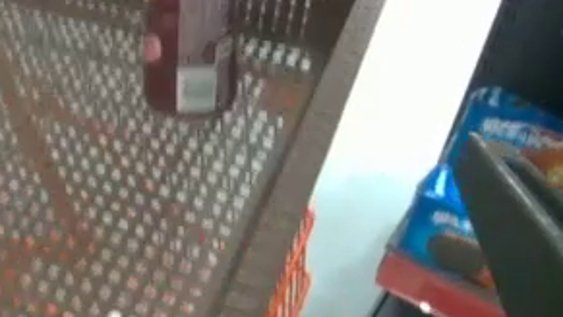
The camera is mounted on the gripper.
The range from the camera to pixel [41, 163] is 40 cm.
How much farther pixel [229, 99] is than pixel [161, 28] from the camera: 5 cm.
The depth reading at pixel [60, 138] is 41 cm.
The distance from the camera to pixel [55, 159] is 40 cm.
